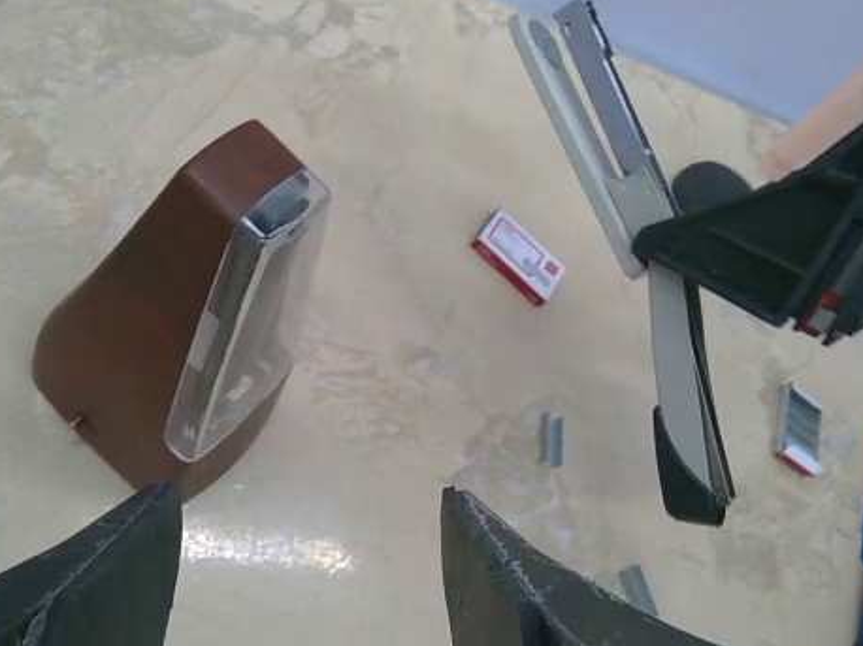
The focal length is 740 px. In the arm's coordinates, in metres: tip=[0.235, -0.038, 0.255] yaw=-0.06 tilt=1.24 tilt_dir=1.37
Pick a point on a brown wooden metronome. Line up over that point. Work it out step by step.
Brown wooden metronome: at (164, 356)
Where the gripper would land: (133, 599)
Error right in the image ≈ -0.014 m, ignoring height (the point only appears right of the landing spot because of the viewpoint)
Error up in the image ≈ 0.078 m
Image right, in the arm's axes = (cos(yaw), sin(yaw)) = (cos(-0.06), sin(-0.06)) = (0.998, -0.060)
Image up, in the arm's axes = (-sin(yaw), cos(yaw)) = (0.060, 0.998)
Move = error right × image right + error up × image up = -0.014 × (0.998, -0.060) + 0.078 × (0.060, 0.998) = (-0.009, 0.079) m
Goal = tip + move = (0.235, -0.038) + (-0.009, 0.079) = (0.226, 0.041) m
Distance to move = √((-0.009)² + 0.079²) = 0.080 m
Lined up to begin with (within 0.02 m)? 0.080 ≥ 0.02, so no
